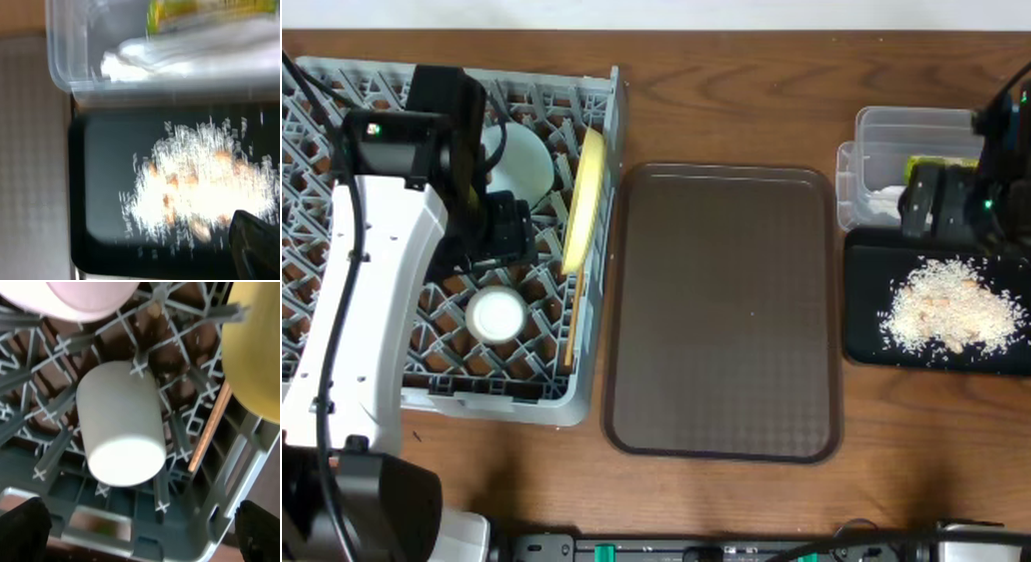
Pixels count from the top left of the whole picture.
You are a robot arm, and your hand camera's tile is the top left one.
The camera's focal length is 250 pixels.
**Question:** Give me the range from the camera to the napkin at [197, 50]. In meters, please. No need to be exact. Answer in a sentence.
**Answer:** The napkin at [197, 50] sits 0.29 meters from the camera.

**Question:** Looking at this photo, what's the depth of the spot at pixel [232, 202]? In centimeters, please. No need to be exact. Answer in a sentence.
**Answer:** The camera sees the spot at pixel [232, 202] at a depth of 31 centimeters.

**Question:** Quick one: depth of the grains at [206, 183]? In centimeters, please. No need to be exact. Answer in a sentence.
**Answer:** The grains at [206, 183] sits 31 centimeters from the camera.

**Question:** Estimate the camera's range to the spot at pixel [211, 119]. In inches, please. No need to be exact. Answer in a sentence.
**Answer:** The estimated depth of the spot at pixel [211, 119] from the camera is 12 inches.

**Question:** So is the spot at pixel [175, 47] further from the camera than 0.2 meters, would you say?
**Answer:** Yes

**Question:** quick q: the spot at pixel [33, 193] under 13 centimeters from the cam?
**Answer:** No

